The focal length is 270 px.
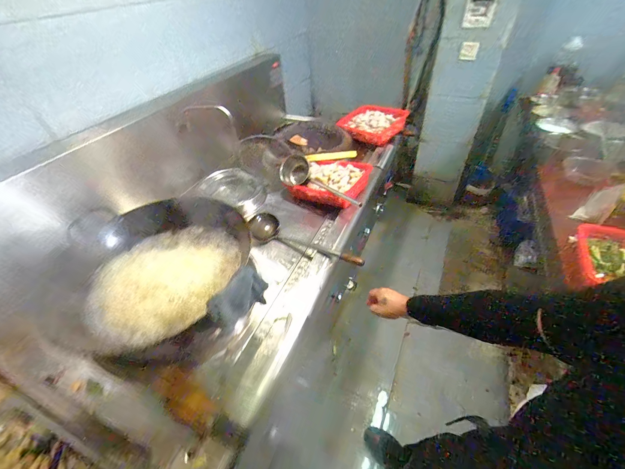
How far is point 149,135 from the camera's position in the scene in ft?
3.792

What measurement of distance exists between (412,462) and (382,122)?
1470mm

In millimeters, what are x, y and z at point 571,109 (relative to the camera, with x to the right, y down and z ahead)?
(1514, -729, 1597)

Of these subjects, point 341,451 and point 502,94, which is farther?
point 502,94

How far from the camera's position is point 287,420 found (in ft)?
4.253

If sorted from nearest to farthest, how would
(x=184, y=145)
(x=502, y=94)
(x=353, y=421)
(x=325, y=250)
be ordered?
(x=325, y=250), (x=184, y=145), (x=353, y=421), (x=502, y=94)

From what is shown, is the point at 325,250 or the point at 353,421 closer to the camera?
the point at 325,250

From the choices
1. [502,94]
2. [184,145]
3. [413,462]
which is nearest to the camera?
[413,462]

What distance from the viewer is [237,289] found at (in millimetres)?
641

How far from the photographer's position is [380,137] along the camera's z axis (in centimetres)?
150.2

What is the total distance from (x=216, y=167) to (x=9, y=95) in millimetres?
660

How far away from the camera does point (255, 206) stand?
1227mm

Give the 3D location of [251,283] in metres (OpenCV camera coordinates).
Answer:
(-0.150, 0.121, 0.667)

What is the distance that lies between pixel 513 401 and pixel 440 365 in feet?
0.987

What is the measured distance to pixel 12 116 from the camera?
0.862 meters

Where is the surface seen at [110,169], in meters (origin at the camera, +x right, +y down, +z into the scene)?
(-0.874, -0.280, 1.181)

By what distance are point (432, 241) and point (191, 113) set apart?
1.775 m

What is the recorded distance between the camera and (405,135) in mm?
1570

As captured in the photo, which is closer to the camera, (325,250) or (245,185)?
(325,250)

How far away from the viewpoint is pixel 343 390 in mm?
1386

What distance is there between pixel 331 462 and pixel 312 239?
1031 mm

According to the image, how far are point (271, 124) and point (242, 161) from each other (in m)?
0.824

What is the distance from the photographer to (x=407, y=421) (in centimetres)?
128.3
